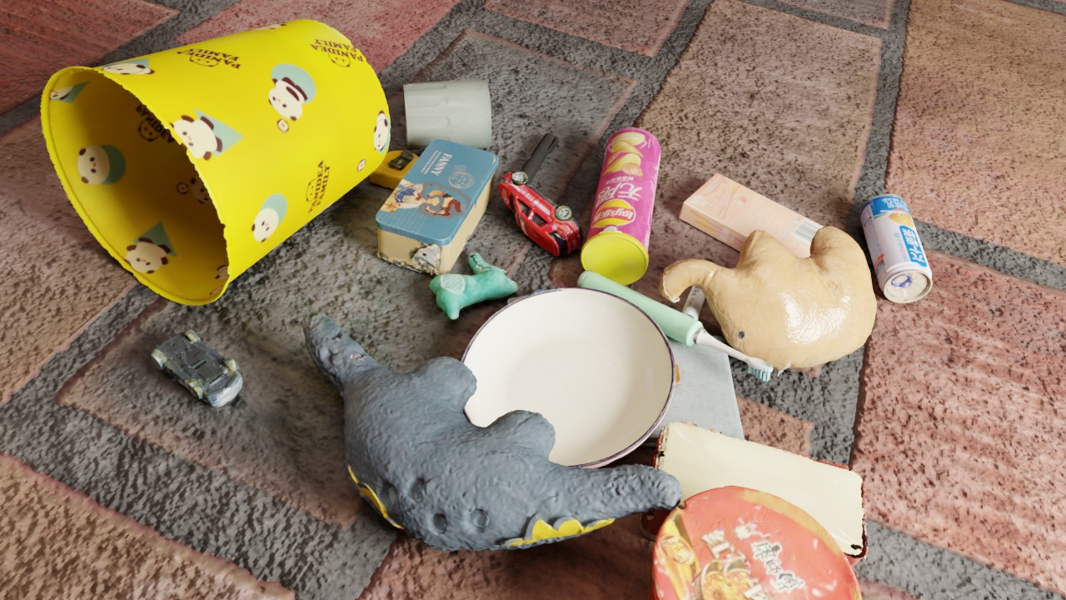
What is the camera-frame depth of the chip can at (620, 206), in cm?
87.0
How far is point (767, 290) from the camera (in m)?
0.710
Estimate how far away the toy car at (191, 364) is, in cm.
67.7
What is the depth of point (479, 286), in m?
0.773
